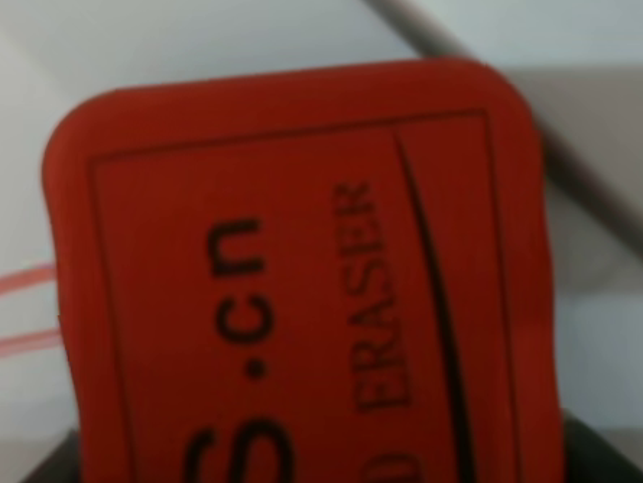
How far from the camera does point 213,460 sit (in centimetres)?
9.5

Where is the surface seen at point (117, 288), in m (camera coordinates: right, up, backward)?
(-0.022, -0.005, -0.093)

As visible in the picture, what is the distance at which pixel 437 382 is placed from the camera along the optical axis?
0.096m

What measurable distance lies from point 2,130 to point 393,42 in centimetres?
5.4

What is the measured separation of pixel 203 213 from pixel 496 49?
5.0 centimetres

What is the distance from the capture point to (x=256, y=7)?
117 mm

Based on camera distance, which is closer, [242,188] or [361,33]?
[242,188]

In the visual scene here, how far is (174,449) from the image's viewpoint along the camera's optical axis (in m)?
0.095

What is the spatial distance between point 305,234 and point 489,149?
0.072 ft

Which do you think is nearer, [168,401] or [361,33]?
[168,401]

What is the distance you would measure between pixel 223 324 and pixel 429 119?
0.031 m

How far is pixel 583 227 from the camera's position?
0.124 meters

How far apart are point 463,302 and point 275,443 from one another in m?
0.025

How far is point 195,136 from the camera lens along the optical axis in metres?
0.093

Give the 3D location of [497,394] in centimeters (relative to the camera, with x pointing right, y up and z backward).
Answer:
(1.9, -1.7, -9.7)

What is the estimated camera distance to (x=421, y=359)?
96mm

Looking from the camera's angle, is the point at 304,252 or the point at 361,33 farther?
the point at 361,33

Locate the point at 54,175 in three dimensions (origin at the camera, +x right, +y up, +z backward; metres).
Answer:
(-0.028, 0.007, -0.093)

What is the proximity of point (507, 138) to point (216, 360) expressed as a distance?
0.130ft

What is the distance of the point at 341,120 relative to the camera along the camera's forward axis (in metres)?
0.094

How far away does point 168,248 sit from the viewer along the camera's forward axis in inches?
3.67
